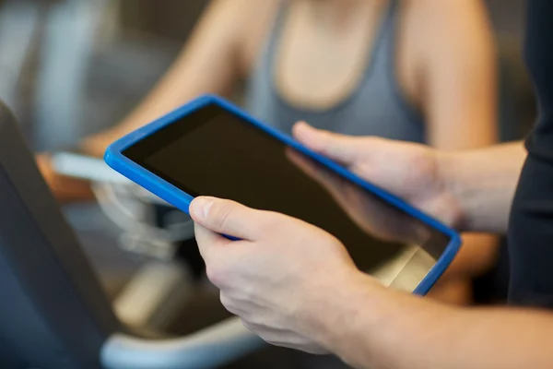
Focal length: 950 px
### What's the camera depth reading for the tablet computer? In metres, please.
0.720

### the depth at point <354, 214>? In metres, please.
0.738

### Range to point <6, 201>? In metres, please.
0.654

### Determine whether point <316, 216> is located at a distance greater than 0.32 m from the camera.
Yep

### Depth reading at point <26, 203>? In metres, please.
0.663

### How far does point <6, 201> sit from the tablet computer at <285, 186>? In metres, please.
0.204

